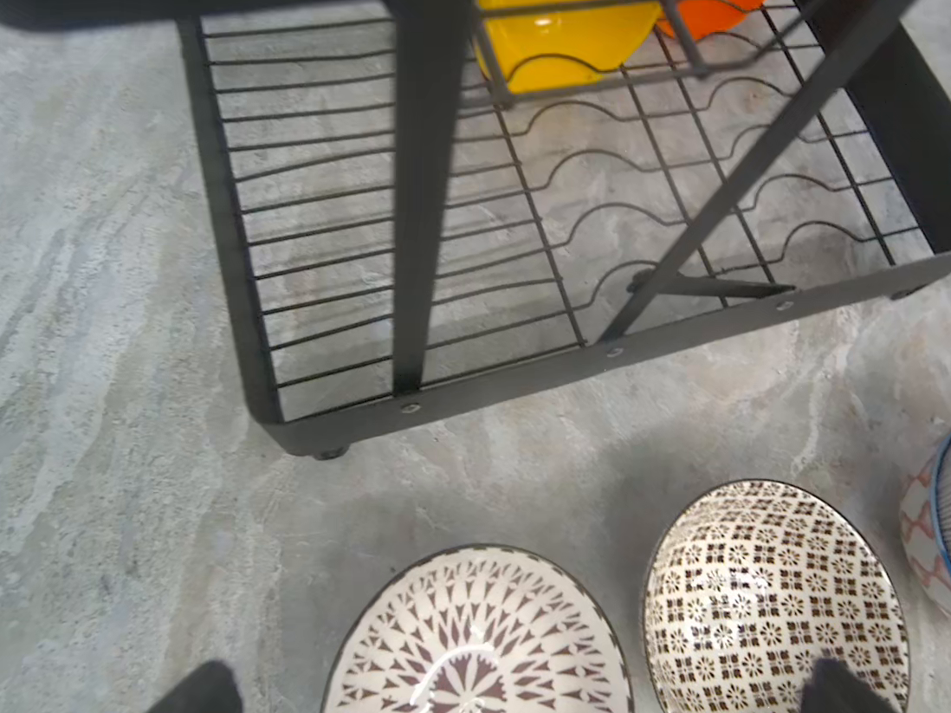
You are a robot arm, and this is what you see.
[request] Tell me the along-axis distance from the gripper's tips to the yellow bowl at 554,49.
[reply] 34.1 cm
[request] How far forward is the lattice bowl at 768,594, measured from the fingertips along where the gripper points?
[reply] 14.7 cm
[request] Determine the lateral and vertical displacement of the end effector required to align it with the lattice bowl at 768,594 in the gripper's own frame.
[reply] 12.7 cm to the right / 14.1 cm down
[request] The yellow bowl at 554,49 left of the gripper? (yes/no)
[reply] no
